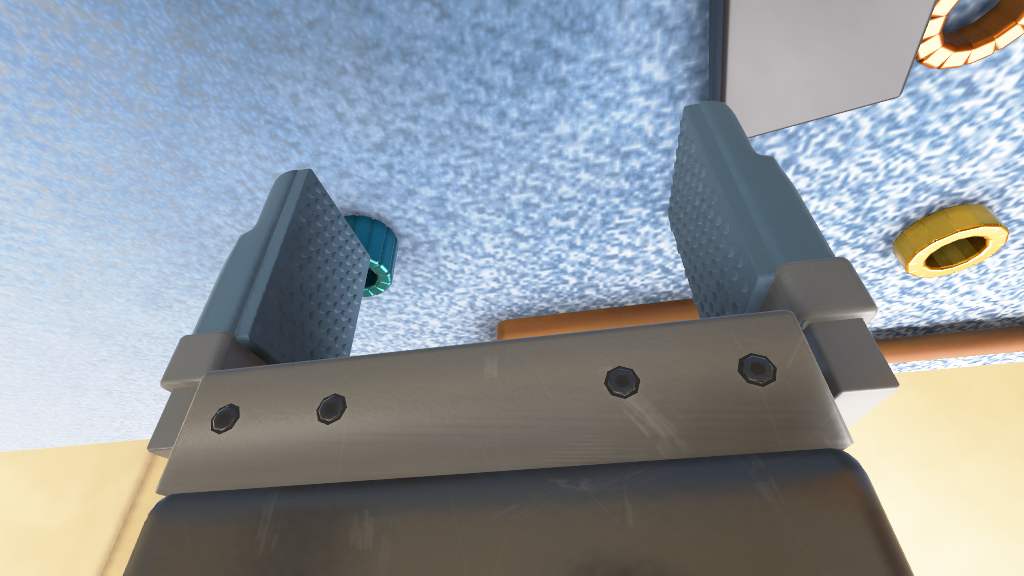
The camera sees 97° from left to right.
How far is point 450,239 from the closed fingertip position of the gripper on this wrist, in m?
0.112

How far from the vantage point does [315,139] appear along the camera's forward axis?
0.186 m

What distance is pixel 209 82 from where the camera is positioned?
6.53 inches

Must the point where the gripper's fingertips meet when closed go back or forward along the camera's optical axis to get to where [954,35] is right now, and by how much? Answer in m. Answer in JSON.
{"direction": "forward", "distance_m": 0.025}

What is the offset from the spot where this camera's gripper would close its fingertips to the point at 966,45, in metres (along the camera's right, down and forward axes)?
(0.154, -0.053, 0.022)

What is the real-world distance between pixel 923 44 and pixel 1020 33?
0.097 ft

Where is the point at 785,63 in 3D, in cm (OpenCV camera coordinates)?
(8.9, -7.3, 14.6)

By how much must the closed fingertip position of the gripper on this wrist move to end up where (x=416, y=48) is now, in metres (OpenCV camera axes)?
(-0.030, -0.056, 0.029)

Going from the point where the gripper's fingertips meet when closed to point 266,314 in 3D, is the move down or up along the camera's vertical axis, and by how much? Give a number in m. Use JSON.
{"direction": "down", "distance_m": 0.033}

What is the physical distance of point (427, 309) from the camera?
0.950 feet

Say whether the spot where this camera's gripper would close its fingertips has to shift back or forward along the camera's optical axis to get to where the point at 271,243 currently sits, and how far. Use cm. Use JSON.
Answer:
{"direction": "back", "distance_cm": 2.4}

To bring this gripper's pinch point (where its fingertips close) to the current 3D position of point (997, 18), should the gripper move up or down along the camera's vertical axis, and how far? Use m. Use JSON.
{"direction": "up", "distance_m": 0.061}

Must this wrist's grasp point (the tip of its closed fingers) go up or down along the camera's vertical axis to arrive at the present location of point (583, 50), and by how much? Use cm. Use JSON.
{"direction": "up", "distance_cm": 5.7}

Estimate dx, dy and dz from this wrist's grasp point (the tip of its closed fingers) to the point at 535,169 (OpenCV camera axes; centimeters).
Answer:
(1.3, -2.6, 7.3)

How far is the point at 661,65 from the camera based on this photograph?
0.164 m

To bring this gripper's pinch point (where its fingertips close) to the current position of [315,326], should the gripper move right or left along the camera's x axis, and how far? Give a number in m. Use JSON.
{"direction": "left", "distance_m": 0.046}

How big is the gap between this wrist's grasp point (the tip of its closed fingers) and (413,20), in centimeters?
7.2

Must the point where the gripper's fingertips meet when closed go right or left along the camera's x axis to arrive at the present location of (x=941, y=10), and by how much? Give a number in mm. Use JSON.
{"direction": "right", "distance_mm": 136}
